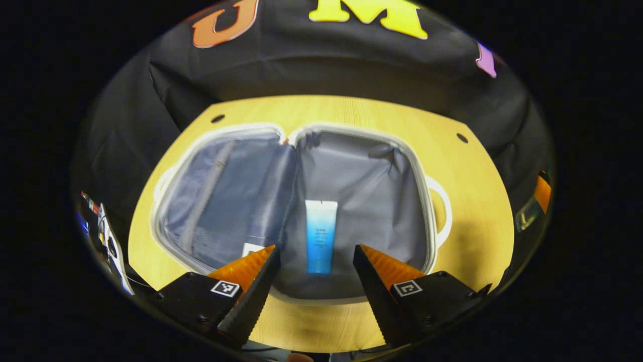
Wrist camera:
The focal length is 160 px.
How far from the camera would you say the open suitcase at (361, 166) is? Round it.
28 centimeters or so.
Give an estimate of the distance between the surface at (258, 73) and the open suitcase at (361, 166). Round it.
~46 centimeters
the depth at the surface at (327, 158)? Round it.
The camera is 29 centimeters from the surface at (327, 158).
the depth at the surface at (258, 73)? Round it.
37 centimeters or so.
Estimate the distance from the camera to the surface at (296, 132). Round it.
That's 25 centimeters.
Estimate how far from the lens the surface at (279, 212) is. Round it.
Maybe 18 centimeters.
In terms of depth, which comes first from the camera: the surface at (401, 160) or the surface at (408, 258)?
The surface at (408, 258) is in front.
distance camera the surface at (442, 243)
Round it.
Approximately 20 centimeters.
